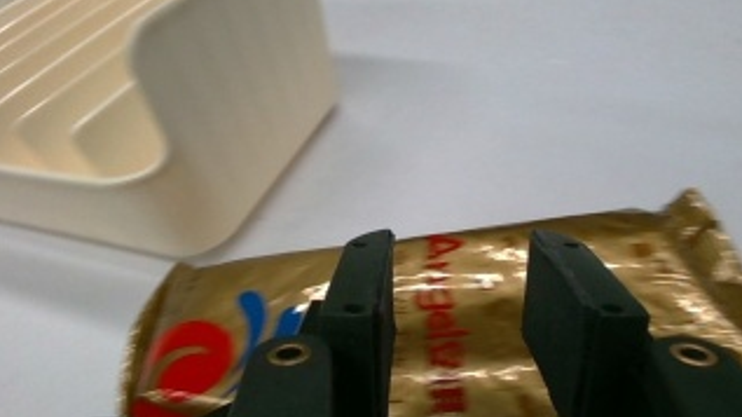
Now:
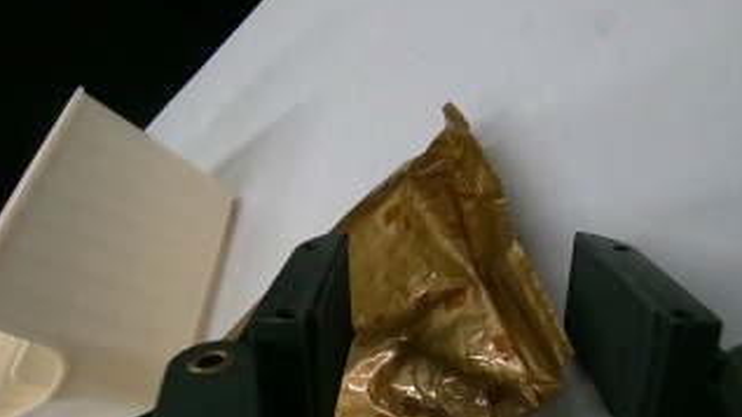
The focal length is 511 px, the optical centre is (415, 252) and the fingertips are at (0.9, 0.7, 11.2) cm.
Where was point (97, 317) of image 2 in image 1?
[205, 125]
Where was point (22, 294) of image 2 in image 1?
[171, 60]
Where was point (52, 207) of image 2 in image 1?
out of view
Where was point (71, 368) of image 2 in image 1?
[164, 168]
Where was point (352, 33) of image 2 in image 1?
[526, 46]
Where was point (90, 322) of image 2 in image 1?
[197, 125]
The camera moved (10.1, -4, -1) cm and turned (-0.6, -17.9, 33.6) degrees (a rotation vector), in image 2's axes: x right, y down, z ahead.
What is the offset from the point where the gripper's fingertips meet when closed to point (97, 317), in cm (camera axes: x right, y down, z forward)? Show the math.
Same point in image 1: (205, 125)
Lens distortion: small
With the camera's turn undone = (205, 125) rotated by (0.6, 17.9, -33.6) degrees = (334, 214)
Shift in x = 334 - 97 = 237 px
Pixels from centre = 334 - 415 = -81 px
Depth = (focal length · move right - pixels from centre · move ahead) / shift = (511 · 10.1 - (-81) · (-1)) / 237 = (5161.1 - 81) / 237 = 5080.1 / 237 = 21.4 cm
Right of the camera ≈ -13.5 cm
Down from the camera ≈ 2.7 cm
From the fingertips = (right, down, depth) - fingertips = (-13.5, 2.7, 21.4) - (0.9, 0.7, 11.2) = (-14.4, 2.0, 10.2) cm
Would closing now pinch that exact spot? no
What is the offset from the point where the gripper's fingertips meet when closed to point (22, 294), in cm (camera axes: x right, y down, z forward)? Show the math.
Same point in image 1: (171, 60)
Lens distortion: small
With the camera's turn undone = (171, 60) rotated by (0.6, 17.9, -33.6) degrees = (281, 183)
Shift in x = 281 - 22 = 259 px
Pixels from centre = 281 - 415 = -134 px
Depth = (focal length · move right - pixels from centre · move ahead) / shift = (511 · 10.1 - (-134) · (-1)) / 259 = (5161.1 - 134) / 259 = 5027.1 / 259 = 19.4 cm
Right of the camera ≈ -15.1 cm
Down from the camera ≈ 1.6 cm
From the fingertips = (right, down, depth) - fingertips = (-15.1, 1.6, 19.4) - (0.9, 0.7, 11.2) = (-16.0, 0.9, 8.2) cm
Would closing now pinch that exact spot? no
